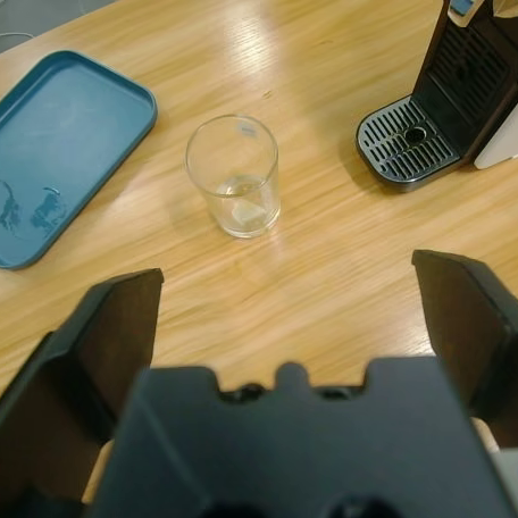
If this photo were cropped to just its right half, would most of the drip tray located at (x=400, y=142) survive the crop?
yes
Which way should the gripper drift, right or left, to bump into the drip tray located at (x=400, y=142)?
right
